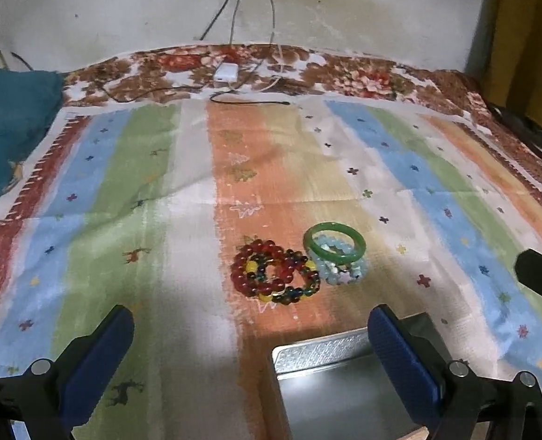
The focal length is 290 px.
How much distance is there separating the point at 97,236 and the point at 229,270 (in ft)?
0.576

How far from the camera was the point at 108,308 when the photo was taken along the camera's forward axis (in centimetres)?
24.9

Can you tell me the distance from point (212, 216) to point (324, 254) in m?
0.150

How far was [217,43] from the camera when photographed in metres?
0.879

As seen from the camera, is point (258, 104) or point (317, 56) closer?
point (258, 104)

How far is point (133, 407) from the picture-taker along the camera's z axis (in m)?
0.176

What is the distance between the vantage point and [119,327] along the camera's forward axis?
89 mm

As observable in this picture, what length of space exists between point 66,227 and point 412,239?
0.481 m

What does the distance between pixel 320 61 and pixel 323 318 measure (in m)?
0.905

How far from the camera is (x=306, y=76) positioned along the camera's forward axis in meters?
0.828

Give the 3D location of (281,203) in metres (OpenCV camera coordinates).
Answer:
(0.014, -0.023, 0.399)

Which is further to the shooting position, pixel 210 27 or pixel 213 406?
pixel 210 27

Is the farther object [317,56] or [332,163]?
[317,56]

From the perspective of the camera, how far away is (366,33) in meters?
0.933

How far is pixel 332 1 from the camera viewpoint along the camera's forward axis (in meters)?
0.827

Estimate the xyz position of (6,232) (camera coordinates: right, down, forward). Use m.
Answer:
(-0.384, 0.014, 0.286)

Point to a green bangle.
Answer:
[335,240]

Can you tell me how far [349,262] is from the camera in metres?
0.331
